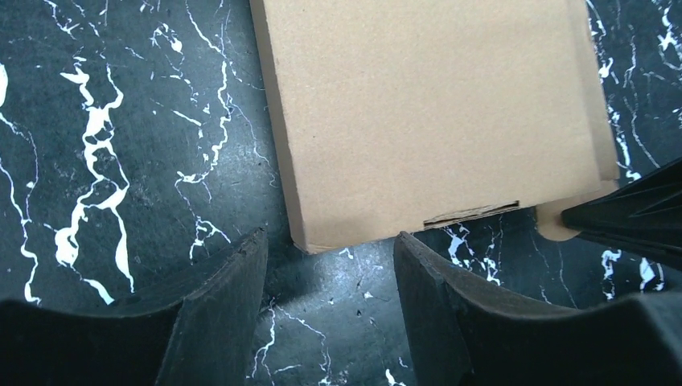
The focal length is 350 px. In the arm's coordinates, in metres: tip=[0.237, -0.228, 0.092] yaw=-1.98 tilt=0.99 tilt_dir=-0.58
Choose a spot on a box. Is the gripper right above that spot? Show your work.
Box: pixel (437, 96)
Where the gripper would land: (321, 236)
Offset right in the image ≈ 0.060 m
Offset up in the image ≈ 0.073 m
Image right, in the arm's axes = (cos(yaw), sin(yaw)) = (cos(-1.98), sin(-1.98)) = (-0.398, -0.917)
Image up, in the arm's axes = (-sin(yaw), cos(yaw)) = (0.917, -0.398)
Move = offset right × image right + offset up × image up = 0.060 × (-0.398, -0.917) + 0.073 × (0.917, -0.398) = (0.043, -0.084) m
New position = tip + move = (0.237, -0.228) + (0.043, -0.084) = (0.280, -0.312) m
Length of the move = √(0.043² + (-0.084)²) = 0.094 m
Lined up (within 0.02 m)? 0.094 ≥ 0.02, so no
